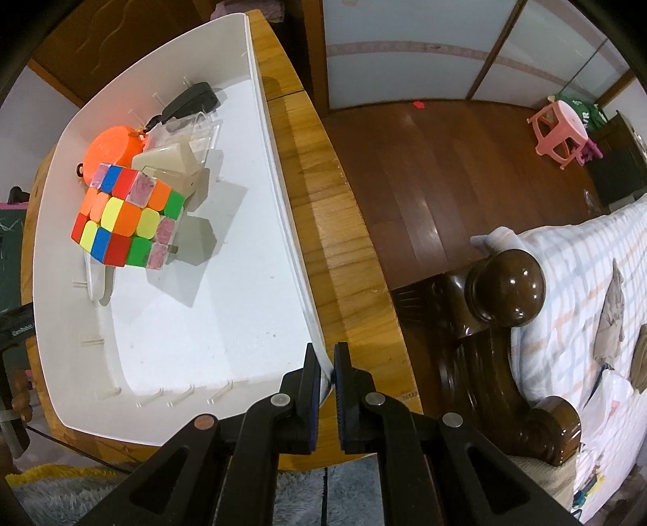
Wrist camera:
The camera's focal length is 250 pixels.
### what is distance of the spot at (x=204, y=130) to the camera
~184 mm.

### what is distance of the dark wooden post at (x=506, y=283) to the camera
~269 mm.

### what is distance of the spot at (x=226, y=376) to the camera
~169 mm.

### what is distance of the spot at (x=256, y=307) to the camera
~171 mm.

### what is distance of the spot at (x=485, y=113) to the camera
~861 mm.

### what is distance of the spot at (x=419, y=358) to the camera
~772 mm.

